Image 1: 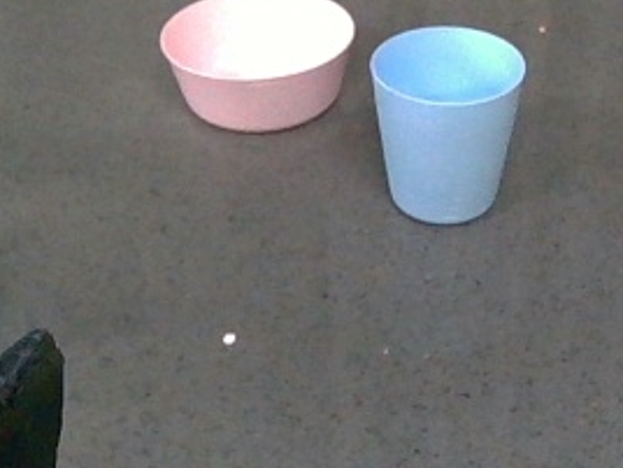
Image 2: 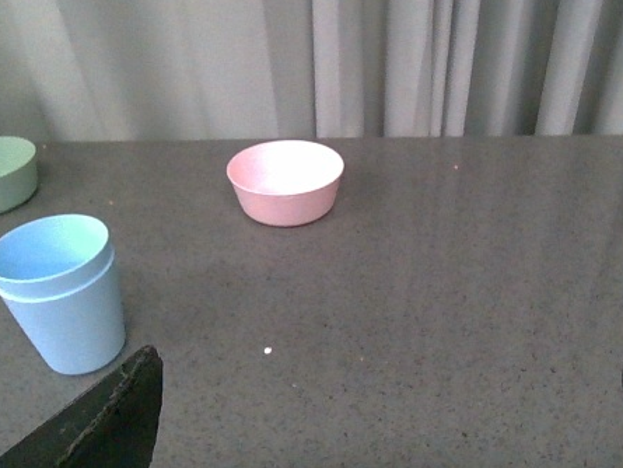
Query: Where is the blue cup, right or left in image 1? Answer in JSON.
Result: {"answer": "right"}
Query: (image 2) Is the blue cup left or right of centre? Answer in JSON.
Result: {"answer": "left"}
